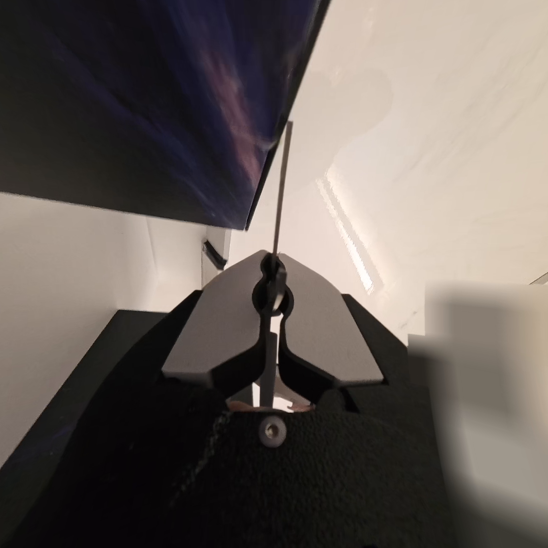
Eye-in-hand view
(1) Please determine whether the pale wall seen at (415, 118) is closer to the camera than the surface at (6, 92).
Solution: No.
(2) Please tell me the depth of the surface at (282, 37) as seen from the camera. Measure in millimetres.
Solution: It's roughly 49 mm from the lens.
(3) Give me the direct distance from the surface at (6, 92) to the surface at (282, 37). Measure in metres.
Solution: Approximately 0.088 m.
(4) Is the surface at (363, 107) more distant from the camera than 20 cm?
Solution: Yes.
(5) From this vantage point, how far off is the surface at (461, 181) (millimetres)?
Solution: The surface at (461, 181) sits about 553 mm away.
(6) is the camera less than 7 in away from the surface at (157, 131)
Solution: Yes.
